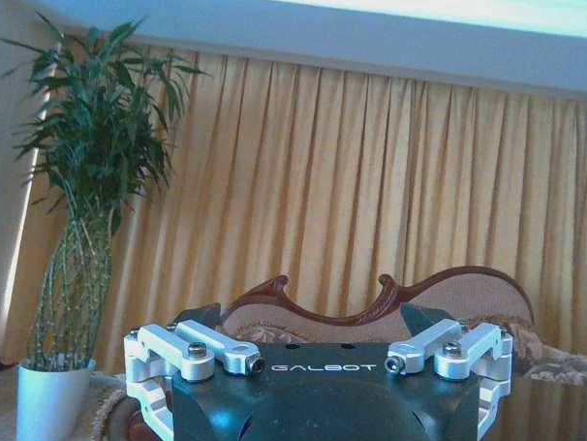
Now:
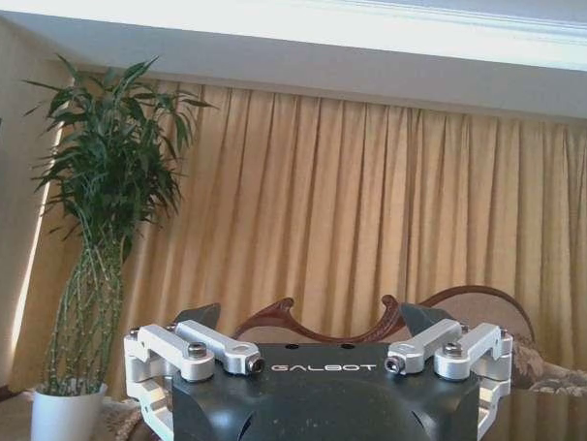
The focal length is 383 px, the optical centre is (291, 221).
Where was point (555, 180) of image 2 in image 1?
[563, 159]
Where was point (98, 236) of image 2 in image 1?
[84, 208]
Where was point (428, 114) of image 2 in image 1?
[433, 87]
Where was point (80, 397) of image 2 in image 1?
[68, 373]
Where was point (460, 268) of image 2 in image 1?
[460, 248]
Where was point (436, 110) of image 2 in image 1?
[442, 82]
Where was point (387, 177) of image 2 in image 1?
[388, 153]
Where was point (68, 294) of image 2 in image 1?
[53, 268]
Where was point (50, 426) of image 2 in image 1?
[37, 402]
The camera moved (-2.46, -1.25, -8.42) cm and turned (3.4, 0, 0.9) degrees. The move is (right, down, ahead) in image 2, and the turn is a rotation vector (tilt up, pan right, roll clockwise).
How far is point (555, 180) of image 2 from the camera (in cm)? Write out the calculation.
Match in image 1: (563, 159)
Lens distortion: small
Corrected for the turn = (563, 159) rotated by (-3.4, 0, -0.9) degrees = (560, 178)
Parallax in x = 560 - 555 = 5 px, too small to triangulate
Depth by eye ≈ 270.5 cm
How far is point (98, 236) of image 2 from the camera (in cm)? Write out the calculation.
Match in image 1: (84, 208)
Lens distortion: small
Corrected for the turn = (84, 208) rotated by (-3.4, 0, -0.9) degrees = (84, 234)
Parallax in x = 84 - 98 = -14 px
Pixels from centre = 84 - 291 = -207 px
Depth = (focal length * move right - pixels from centre * move ahead) / parallax = (383 * (-2.46) - (-207) * (-8.42)) / (-14) = (-942.18 - 1742.94) / (-14) = -2685.12 / (-14) = 191.8 cm
